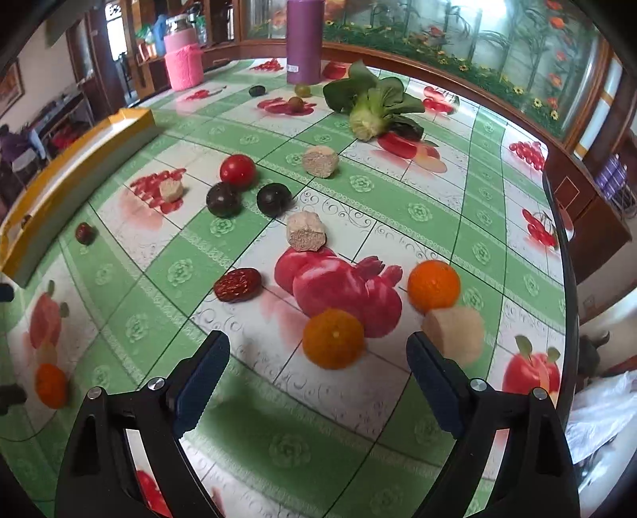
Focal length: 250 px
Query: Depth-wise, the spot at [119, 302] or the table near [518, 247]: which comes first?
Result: the spot at [119, 302]
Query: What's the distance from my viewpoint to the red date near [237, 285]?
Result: 5.4 inches
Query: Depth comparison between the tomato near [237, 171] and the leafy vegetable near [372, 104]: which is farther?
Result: the leafy vegetable
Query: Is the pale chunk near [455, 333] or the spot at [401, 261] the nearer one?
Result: the pale chunk near [455, 333]
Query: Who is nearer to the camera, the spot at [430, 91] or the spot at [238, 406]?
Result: the spot at [238, 406]
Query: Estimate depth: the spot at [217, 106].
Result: 11.7 inches
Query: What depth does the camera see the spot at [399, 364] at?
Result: 5.2 inches
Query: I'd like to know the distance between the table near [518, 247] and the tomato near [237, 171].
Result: 10.8 inches
